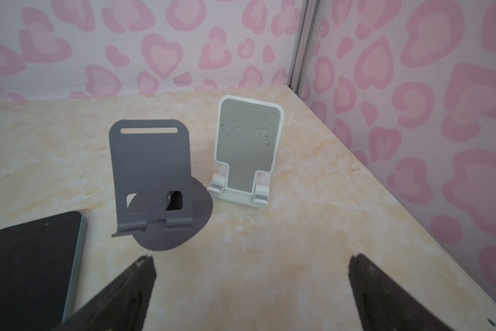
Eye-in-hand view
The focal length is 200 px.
**Question:** I want to know the distance between the gripper fingertips and the white stand at x=248, y=145. Roughly is fine.
**Answer:** Something like 13 cm.

**Question:** to point at the grey stand at x=151, y=171 how must the gripper move in left right and up down
Roughly is fine.
**Answer:** The move is 8 cm to the left and 0 cm up.

**Question:** How far does the camera sit from the grey stand at x=151, y=171? Roughly is fine.
**Answer:** It's roughly 16 cm from the lens.

**Question:** How far is the phone at x=24, y=261 laterally from where the fingertips are? Roughly is fine.
**Answer:** Around 18 cm to the left.

**Question:** What's the range from the camera to the phone at x=24, y=261? Roughly is fine.
**Answer:** 16 cm.

